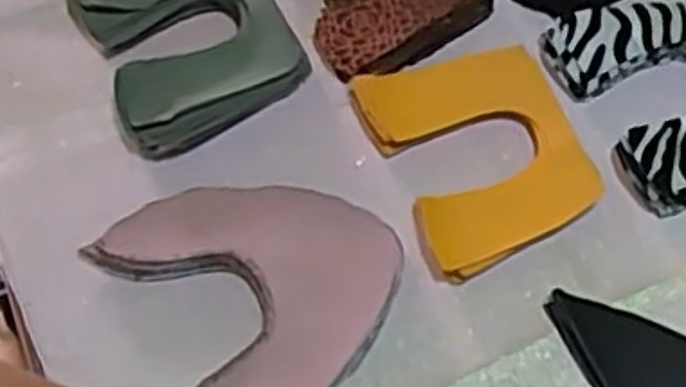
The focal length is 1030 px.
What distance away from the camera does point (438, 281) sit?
67.1 centimetres

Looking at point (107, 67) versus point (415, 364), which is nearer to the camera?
point (415, 364)

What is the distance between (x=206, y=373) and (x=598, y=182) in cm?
28.1

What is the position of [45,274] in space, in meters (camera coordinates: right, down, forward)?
(-0.189, 0.051, 0.671)

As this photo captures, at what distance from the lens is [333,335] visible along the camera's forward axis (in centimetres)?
61.7

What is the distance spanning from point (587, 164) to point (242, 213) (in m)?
0.231

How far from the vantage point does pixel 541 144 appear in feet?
2.277

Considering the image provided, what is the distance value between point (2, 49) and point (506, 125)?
370mm

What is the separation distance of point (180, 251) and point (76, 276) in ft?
0.243

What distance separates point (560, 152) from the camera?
689 millimetres

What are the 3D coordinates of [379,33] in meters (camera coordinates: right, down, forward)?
(0.026, -0.114, 0.732)

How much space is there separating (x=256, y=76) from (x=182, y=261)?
5.42 inches

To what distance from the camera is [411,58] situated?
0.740m

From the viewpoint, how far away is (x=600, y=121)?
73.1cm

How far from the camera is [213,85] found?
694mm

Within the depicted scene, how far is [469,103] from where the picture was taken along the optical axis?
71.0cm

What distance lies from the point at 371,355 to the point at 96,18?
1.018 ft

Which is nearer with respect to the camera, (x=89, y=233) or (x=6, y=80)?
(x=89, y=233)

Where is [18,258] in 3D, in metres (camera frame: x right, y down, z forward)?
(-0.208, 0.042, 0.679)

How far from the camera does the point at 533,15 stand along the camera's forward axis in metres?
0.775

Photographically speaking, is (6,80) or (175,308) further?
(6,80)
